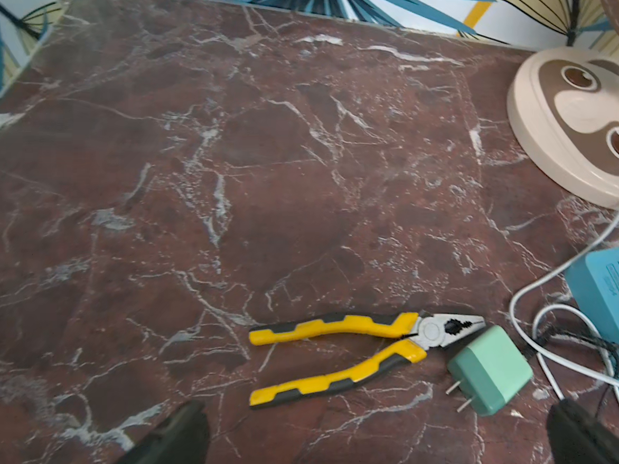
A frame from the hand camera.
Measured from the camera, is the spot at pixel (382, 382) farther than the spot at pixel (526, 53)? Nope
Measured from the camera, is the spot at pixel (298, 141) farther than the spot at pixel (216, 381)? Yep
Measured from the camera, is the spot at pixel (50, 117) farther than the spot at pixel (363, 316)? Yep
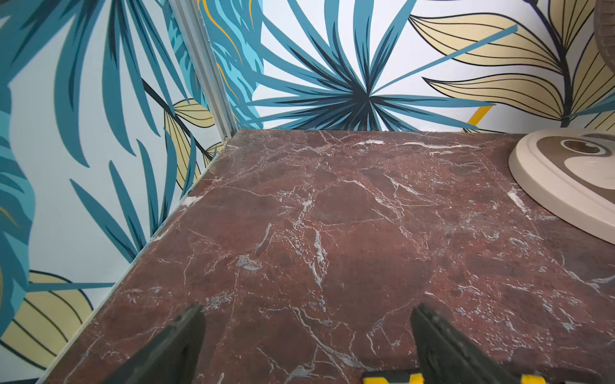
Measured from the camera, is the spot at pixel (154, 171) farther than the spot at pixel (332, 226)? Yep
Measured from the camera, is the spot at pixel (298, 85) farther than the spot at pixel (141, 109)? Yep
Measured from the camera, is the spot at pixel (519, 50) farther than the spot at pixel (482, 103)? Nope
